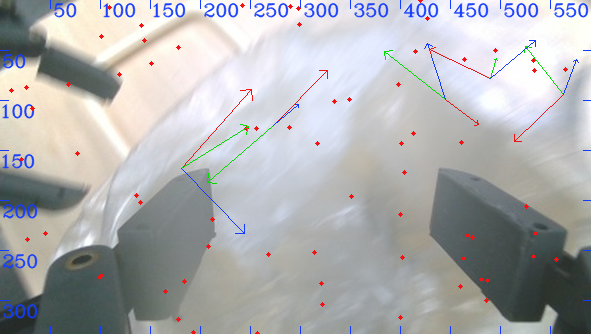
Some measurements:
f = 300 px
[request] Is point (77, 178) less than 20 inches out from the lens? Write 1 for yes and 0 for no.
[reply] 1
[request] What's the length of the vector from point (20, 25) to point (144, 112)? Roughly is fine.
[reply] 5 inches
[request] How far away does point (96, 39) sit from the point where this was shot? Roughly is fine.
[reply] 13 inches
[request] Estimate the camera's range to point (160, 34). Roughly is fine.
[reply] 13 inches
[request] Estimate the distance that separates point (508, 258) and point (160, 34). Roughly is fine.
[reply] 14 inches
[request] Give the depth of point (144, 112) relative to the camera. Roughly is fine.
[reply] 12 inches
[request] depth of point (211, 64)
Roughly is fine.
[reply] 12 inches
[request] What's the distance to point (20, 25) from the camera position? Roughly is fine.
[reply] 7 inches
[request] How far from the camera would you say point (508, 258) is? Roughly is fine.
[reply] 3 inches
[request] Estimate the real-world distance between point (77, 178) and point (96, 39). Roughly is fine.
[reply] 6 inches
